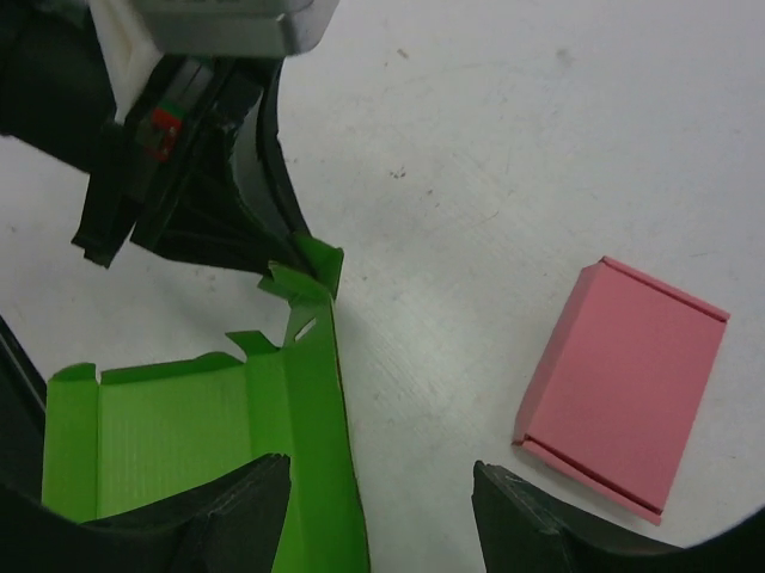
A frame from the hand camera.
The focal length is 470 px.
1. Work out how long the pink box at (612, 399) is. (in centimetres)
12.1 cm
